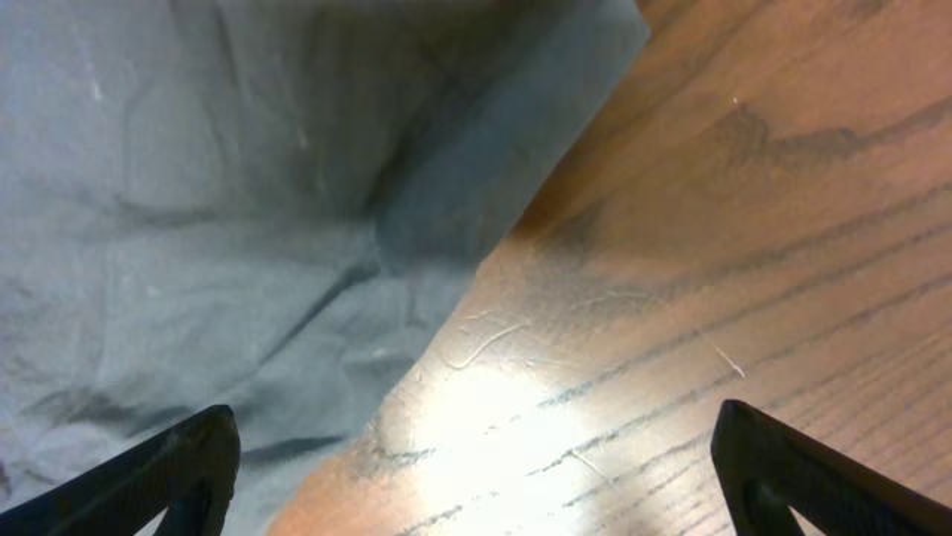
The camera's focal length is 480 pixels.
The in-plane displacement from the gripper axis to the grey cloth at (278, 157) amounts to 7 cm to the left and 4 cm up.
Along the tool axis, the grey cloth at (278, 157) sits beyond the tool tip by 9 cm.
